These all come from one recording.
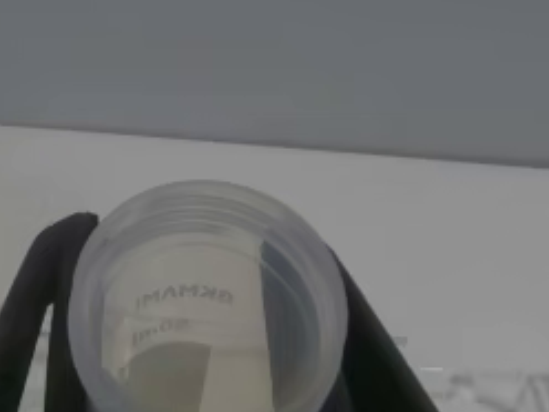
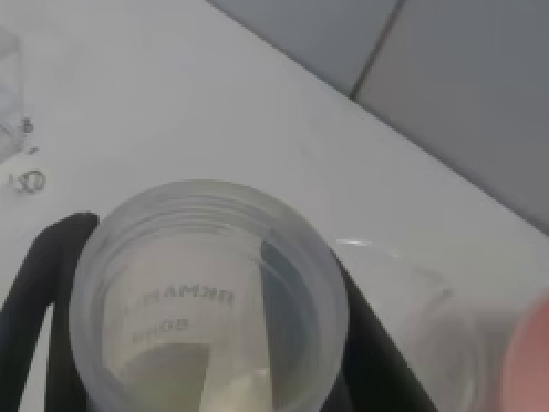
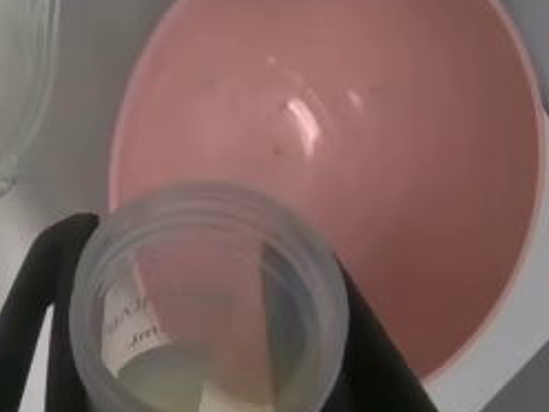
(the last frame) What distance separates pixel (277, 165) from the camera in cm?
28.4
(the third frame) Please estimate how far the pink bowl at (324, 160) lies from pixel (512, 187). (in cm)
6.6
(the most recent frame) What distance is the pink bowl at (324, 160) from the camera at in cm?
29.0
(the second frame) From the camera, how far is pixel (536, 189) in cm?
43.4
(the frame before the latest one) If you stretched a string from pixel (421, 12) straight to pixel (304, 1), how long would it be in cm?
7.2
